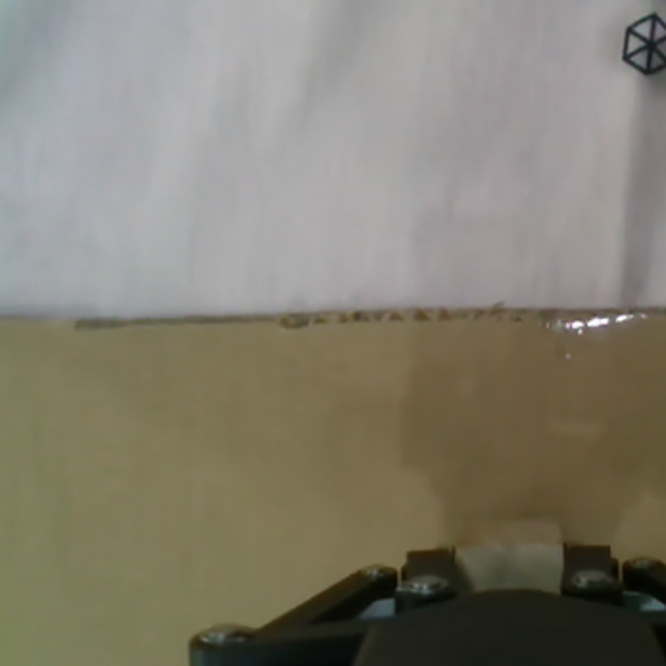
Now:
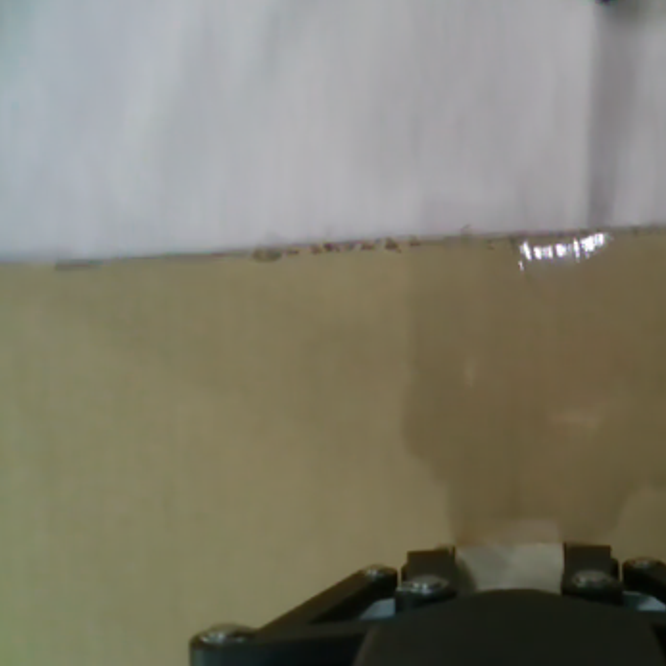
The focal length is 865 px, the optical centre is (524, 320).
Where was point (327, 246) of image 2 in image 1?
[355, 314]
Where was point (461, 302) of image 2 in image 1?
[488, 376]
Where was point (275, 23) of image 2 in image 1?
[308, 83]
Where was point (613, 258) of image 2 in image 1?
[643, 337]
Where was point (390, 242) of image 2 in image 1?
[419, 314]
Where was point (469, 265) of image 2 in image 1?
[498, 339]
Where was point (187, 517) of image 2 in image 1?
[198, 585]
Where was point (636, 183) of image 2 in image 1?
out of view
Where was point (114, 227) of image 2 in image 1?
[134, 285]
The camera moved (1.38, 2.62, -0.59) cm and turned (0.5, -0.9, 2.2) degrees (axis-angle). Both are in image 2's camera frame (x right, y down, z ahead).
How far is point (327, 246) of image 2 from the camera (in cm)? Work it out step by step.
In image 1: (355, 314)
Lens distortion: small
Without the rotation = (355, 314) rotated by (-0.5, 0.9, -2.2) degrees = (369, 328)
Parallax in y = 328 - 246 = 82 px
Pixels from centre = 328 - 320 = 8 px
Depth = (focal length * move down - pixels from centre * move ahead) / parallax = (865 * 2.62 - 8 * (-0.59)) / 82 = (2266.3 - (-4.72)) / 82 = 2271.02 / 82 = 27.7 cm
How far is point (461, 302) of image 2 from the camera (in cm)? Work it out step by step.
In image 1: (488, 376)
Lens distortion: small
Without the rotation = (488, 376) rotated by (-0.5, 0.9, -2.2) degrees = (504, 385)
Parallax in y = 385 - 302 = 83 px
Pixels from centre = 385 - 320 = 65 px
Depth = (focal length * move down - pixels from centre * move ahead) / parallax = (865 * 2.62 - 65 * (-0.59)) / 83 = (2266.3 - (-38.35)) / 83 = 2304.65 / 83 = 27.8 cm
